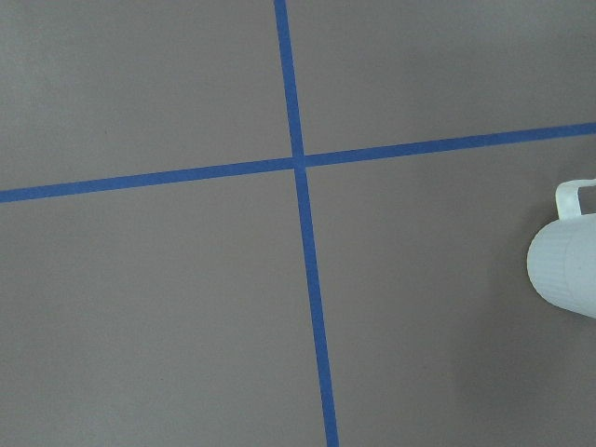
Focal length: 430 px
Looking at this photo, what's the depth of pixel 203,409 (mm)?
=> 359 mm
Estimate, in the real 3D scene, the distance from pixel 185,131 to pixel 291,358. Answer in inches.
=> 8.2 in
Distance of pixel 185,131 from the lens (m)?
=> 0.365 m
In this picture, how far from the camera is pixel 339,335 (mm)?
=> 363 mm
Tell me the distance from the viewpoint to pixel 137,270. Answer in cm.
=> 36.1 cm
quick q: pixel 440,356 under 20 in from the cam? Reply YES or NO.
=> YES
